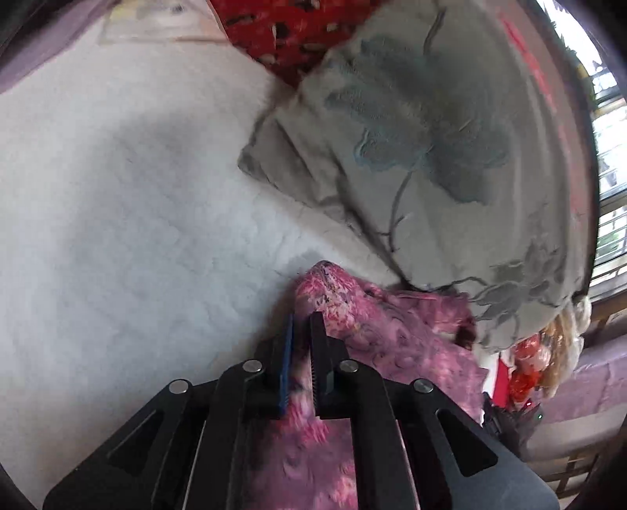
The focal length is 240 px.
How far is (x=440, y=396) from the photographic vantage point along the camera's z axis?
61mm

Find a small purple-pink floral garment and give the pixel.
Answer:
[392,334]

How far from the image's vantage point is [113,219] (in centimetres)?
9.8

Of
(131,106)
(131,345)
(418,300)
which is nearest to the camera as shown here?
(131,345)

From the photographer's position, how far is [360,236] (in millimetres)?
192

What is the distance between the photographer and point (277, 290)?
0.490 feet

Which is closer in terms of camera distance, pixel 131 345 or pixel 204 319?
pixel 131 345

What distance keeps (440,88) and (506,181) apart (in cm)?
10.5

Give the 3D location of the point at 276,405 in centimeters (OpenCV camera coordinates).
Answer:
(-1.0, 4.9, 6.8)

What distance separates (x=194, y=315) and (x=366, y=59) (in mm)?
197

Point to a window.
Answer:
(611, 196)

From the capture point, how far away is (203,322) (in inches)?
4.61

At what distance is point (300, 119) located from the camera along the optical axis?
141 mm

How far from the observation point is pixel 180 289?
0.374 ft

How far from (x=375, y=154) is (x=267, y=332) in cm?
13.4

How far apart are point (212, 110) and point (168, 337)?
164 millimetres

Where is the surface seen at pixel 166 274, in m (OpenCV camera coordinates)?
(-0.073, 0.009, 0.111)

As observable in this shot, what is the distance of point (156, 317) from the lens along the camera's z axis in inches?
4.02

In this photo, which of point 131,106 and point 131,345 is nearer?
point 131,345

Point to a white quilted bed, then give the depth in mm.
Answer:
(118,235), 98 mm

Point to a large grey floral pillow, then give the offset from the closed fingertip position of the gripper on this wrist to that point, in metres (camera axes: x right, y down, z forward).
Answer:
[431,157], offset (0.094, -0.108, 0.020)
